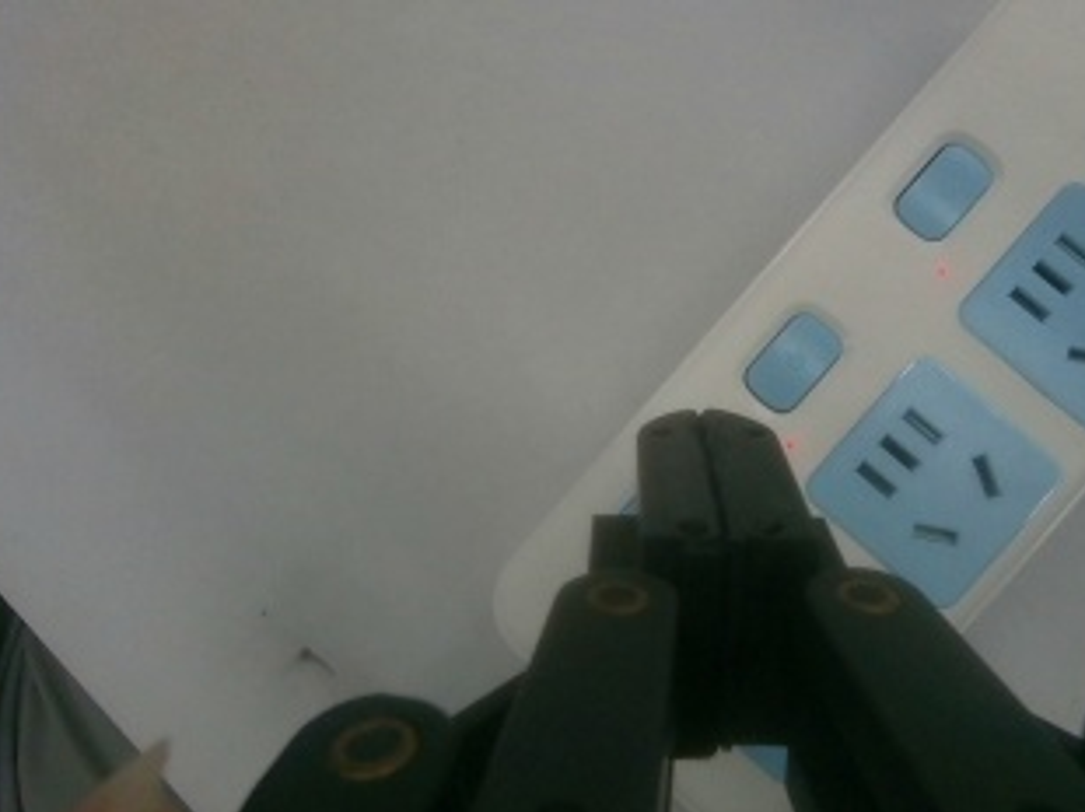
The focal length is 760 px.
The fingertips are 58 mm off the table.
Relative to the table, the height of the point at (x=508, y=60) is 0 mm.
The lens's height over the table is 171 mm.
